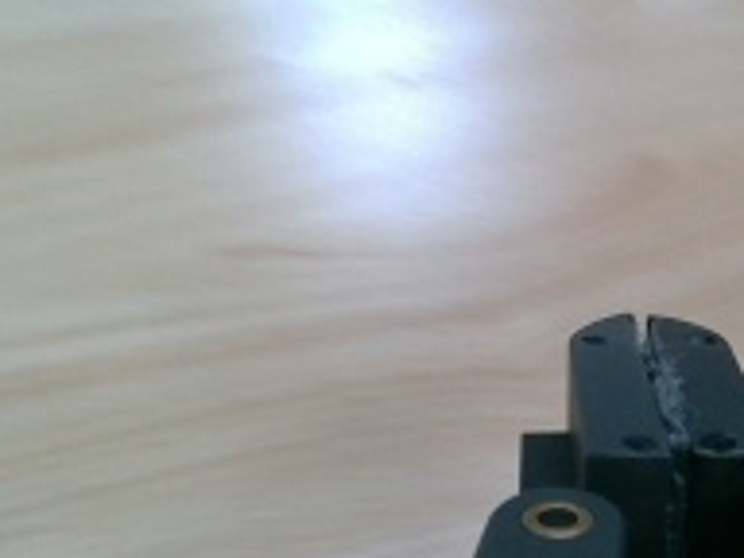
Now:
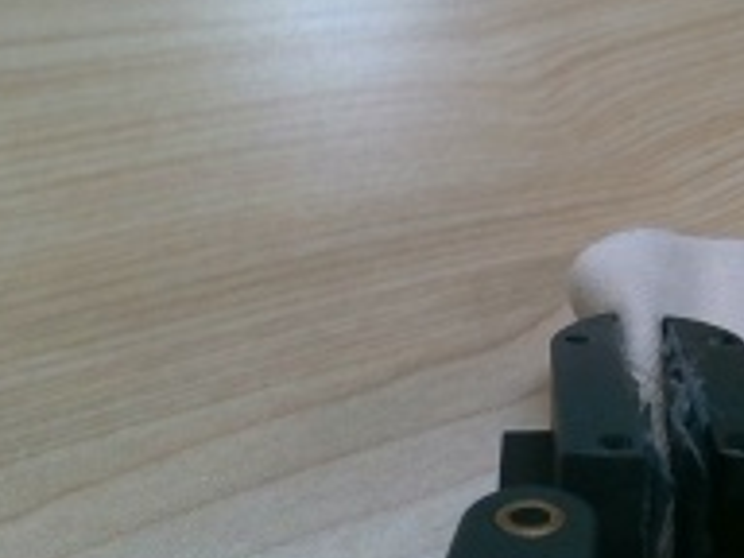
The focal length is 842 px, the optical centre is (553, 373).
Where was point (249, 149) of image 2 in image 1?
[261, 452]
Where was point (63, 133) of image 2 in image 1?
[84, 438]
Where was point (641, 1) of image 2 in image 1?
[657, 270]
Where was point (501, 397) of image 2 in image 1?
out of view
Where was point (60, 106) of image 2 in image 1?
[83, 407]
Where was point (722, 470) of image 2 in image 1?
on the gripper
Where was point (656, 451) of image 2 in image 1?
on the gripper
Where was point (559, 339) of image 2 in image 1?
on the gripper
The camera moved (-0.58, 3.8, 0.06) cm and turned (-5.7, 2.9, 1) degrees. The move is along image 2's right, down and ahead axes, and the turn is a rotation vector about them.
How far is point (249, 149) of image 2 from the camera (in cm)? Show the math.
Match in image 1: (261, 452)
Lens distortion: small
Without the rotation = (261, 452) rotated by (5.7, -2.9, -1) degrees = (215, 374)
Parallax in y = 374 - 149 = 225 px
Pixels from centre = 374 - 373 = 1 px
Depth = (focal length · move down - pixels from centre · move ahead) / parallax = (842 · 3.8 - 1 · 0.06) / 225 = (3199.6 - 0.06) / 225 = 3199.54 / 225 = 14.2 cm
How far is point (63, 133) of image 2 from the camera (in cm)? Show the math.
Match in image 1: (84, 438)
Lens distortion: small
Without the rotation = (84, 438) rotated by (5.7, -2.9, -1) degrees = (29, 364)
Parallax in y = 364 - 133 = 231 px
Pixels from centre = 364 - 373 = -9 px
Depth = (focal length · move down - pixels from centre · move ahead) / parallax = (842 · 3.8 - (-9) · 0.06) / 231 = (3199.6 - (-0.54)) / 231 = 3200.14 / 231 = 13.9 cm
